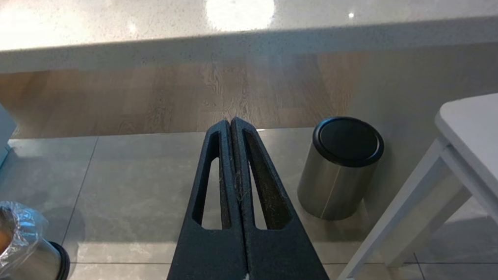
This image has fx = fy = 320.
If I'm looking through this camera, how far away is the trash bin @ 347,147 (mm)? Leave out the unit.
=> 921
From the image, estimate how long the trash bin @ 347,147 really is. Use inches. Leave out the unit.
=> 13.9
